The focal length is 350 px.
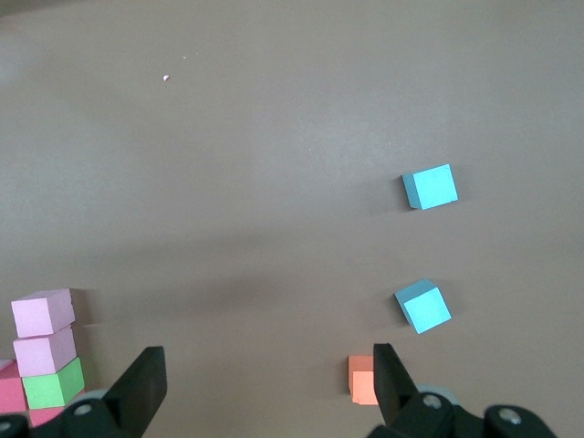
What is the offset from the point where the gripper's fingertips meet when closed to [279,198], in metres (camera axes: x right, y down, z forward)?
(-0.014, -0.098, 0.448)

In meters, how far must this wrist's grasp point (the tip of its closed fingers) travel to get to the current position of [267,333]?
0.495

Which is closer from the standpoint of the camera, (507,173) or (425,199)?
(425,199)

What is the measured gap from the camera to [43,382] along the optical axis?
23.09 inches

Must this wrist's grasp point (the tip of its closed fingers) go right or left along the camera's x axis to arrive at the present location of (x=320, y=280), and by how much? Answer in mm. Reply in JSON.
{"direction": "right", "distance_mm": 58}

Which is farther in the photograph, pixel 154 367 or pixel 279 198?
pixel 279 198

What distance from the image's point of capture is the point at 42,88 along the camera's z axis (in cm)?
59.8

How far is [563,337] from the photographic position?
631mm

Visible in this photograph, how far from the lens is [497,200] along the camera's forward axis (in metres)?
0.608

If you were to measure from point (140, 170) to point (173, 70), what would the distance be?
178mm

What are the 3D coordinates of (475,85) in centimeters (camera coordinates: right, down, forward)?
(30.6, -22.8, 59.0)

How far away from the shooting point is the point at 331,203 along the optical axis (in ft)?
2.008

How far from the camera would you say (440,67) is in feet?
1.928

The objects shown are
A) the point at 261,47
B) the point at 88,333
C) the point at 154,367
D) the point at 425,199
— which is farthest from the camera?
the point at 88,333

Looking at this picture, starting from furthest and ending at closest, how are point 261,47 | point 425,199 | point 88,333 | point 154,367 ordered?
point 88,333, point 261,47, point 425,199, point 154,367

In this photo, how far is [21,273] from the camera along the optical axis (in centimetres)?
63.0

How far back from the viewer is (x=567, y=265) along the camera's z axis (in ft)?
2.028

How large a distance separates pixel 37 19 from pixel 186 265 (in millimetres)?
481

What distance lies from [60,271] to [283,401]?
46.9 centimetres

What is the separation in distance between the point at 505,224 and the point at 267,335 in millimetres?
463

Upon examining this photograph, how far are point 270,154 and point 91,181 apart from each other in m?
0.316

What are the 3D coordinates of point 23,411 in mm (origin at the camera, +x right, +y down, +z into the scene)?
(-459, 325, 595)

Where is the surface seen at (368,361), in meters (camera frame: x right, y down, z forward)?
(0.130, 0.248, 0.618)

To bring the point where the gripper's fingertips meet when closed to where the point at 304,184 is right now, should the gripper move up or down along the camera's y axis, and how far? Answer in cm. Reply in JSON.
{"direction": "up", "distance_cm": 12.1}

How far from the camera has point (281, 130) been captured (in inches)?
23.66

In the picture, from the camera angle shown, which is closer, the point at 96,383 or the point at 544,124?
the point at 544,124

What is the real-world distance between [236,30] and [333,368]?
2.008ft
